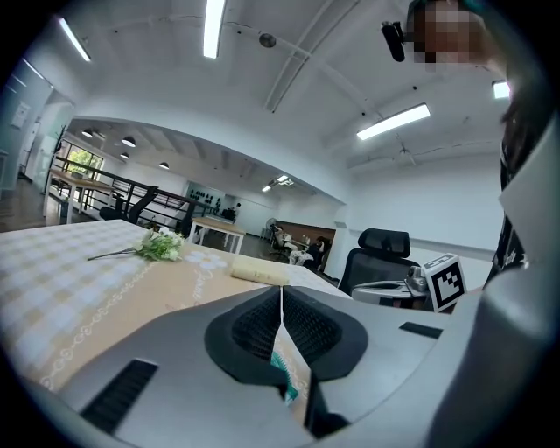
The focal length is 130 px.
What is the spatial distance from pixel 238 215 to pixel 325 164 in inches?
143.89

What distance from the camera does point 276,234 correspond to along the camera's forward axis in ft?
14.84

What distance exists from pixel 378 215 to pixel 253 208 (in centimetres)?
433.0

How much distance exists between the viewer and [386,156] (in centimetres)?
259.1

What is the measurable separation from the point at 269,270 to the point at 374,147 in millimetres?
3836

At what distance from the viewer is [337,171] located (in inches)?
138.71

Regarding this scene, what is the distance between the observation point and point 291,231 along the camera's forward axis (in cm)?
547.7

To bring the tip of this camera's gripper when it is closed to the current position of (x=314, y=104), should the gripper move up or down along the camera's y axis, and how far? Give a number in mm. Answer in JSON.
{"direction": "up", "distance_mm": 2609}

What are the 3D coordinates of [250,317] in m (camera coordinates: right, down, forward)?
(-0.017, 0.056, 0.068)

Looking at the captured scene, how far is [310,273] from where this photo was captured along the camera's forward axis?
0.81 meters

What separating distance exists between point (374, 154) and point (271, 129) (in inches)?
107.61

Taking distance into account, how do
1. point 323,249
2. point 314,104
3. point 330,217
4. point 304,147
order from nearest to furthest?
point 314,104, point 304,147, point 323,249, point 330,217

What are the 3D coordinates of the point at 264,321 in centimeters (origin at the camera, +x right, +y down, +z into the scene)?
(-1.0, 6.9, 8.0)

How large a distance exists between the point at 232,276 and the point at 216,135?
2.93 metres

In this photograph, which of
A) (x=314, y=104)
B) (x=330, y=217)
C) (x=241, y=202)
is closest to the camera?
(x=314, y=104)

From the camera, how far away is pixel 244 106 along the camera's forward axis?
7.839 ft

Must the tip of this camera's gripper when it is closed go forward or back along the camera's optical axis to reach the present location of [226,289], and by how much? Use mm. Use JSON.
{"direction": "forward", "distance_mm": 244}

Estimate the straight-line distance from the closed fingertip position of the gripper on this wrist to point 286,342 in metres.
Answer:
0.22

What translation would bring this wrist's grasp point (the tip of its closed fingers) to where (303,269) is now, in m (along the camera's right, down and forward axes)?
(0.148, 0.257, 0.734)

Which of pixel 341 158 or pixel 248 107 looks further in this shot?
pixel 341 158

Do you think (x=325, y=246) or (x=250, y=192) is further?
(x=250, y=192)

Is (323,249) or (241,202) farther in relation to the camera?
(241,202)

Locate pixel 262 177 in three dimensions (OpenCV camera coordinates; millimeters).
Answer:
(-704, -1939, 5353)

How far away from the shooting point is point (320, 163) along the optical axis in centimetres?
327.7

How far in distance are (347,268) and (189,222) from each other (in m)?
2.61

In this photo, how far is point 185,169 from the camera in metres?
4.28

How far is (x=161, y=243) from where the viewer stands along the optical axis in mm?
366
